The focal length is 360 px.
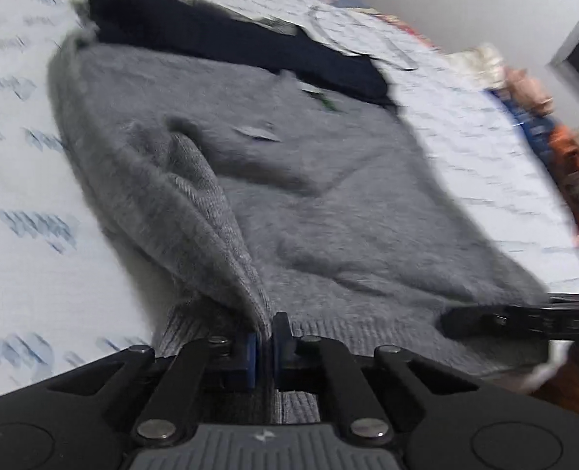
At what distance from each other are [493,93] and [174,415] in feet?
3.879

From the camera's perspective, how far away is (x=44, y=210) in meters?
0.158

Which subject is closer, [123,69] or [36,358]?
[36,358]

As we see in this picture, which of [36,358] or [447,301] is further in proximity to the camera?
[447,301]

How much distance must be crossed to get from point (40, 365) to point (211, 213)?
104 mm

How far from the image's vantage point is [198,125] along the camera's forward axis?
229mm

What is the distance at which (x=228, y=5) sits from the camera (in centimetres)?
49.7

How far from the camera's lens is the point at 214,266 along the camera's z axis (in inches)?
5.82

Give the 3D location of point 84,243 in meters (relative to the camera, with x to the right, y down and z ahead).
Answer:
(-0.102, 0.004, 0.160)

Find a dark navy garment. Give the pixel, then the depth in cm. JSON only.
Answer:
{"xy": [219, 34], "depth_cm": 34.2}

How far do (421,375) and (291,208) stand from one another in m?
0.167

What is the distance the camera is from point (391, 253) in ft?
0.815

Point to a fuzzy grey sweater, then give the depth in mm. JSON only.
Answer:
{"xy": [316, 184], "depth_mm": 262}

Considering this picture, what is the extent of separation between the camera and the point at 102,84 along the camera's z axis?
22.9 cm

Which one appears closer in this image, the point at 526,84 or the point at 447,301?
the point at 447,301

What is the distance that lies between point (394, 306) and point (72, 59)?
0.295 meters

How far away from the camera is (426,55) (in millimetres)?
823

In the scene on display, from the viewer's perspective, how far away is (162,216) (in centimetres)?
15.7

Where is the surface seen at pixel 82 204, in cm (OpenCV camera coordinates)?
(-11.1, -1.7, 17.2)
